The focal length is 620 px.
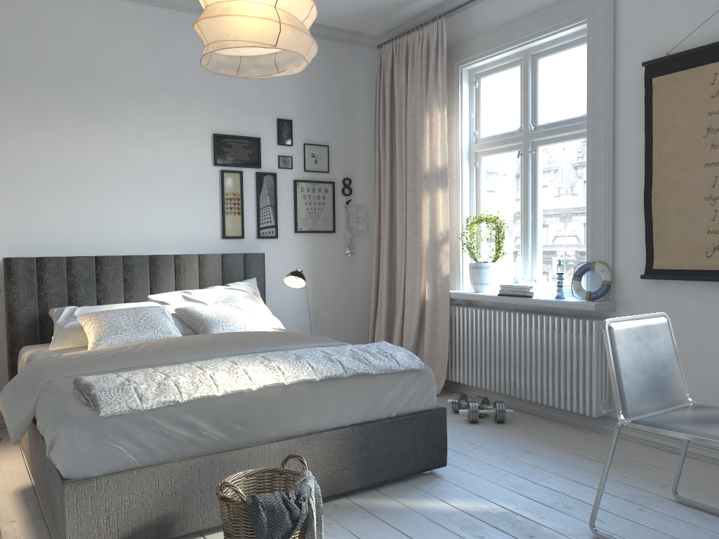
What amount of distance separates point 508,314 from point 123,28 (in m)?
3.17

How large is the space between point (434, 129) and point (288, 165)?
3.91 ft

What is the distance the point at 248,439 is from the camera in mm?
2393

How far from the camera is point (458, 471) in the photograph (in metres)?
2.96

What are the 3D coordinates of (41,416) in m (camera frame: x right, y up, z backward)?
(-1.23, -0.52, -2.41)

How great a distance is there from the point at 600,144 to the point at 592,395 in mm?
1421

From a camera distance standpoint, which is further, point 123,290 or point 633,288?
point 123,290

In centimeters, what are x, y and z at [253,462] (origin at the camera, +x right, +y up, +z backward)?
(-41, -70, -239)

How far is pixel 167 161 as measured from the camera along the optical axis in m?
4.35

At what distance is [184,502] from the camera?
225 centimetres

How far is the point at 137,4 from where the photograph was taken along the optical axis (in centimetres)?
420

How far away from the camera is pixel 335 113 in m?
5.07

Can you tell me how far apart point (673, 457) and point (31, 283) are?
3713 millimetres

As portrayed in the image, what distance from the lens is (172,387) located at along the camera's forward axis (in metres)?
2.28

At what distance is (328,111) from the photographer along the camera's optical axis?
5.04 m

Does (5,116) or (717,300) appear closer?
(717,300)

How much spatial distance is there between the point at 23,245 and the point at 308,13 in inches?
118

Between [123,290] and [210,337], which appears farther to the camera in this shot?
[123,290]

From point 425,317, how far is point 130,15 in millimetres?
2908

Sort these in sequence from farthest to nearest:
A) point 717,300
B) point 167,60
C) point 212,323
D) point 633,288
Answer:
1. point 167,60
2. point 212,323
3. point 633,288
4. point 717,300

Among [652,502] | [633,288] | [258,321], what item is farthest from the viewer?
[258,321]

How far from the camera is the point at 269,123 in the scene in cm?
476

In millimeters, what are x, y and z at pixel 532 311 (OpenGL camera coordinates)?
(1094, -196, -3936)
